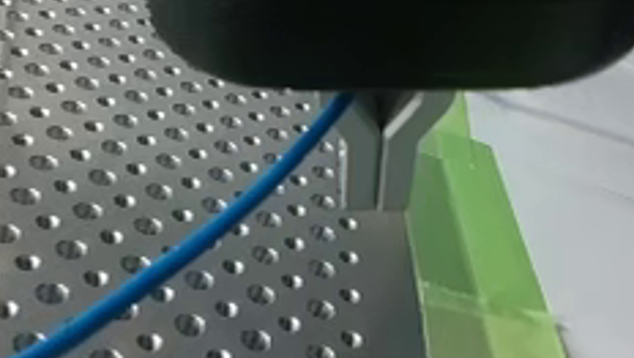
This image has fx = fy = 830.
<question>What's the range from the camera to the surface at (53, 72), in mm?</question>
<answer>333 mm</answer>
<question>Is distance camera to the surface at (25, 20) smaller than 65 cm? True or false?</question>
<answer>True</answer>
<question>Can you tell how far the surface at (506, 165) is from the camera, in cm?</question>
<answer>39.1 cm</answer>
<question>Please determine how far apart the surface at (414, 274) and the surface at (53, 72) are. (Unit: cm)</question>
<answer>16.4 cm</answer>
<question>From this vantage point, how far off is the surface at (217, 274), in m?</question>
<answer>0.265 m</answer>
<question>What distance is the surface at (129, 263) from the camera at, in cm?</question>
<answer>26.1 cm</answer>
